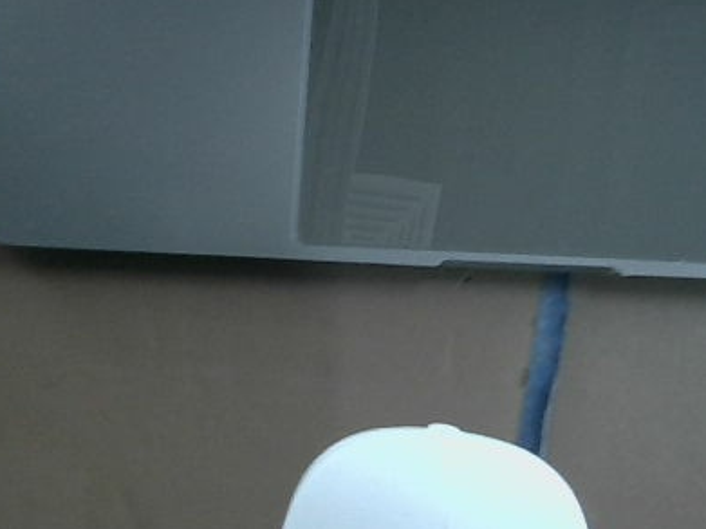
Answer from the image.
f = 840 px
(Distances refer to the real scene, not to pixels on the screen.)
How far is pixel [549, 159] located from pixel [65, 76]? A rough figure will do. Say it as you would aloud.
One hundred forty millimetres
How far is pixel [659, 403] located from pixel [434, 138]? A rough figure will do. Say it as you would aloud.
One hundred six millimetres
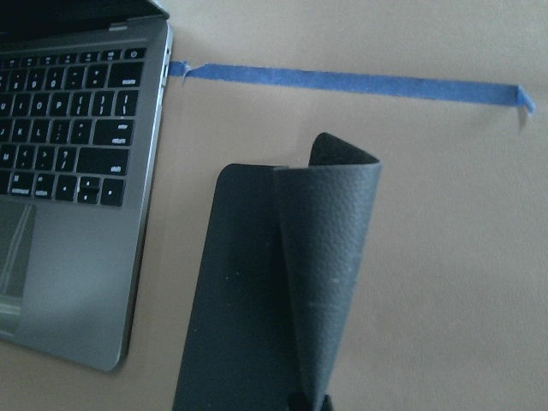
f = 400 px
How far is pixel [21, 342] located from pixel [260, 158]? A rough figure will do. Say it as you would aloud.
One hundred ninety-seven millimetres
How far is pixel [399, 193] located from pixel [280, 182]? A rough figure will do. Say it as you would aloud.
Eighty-one millimetres
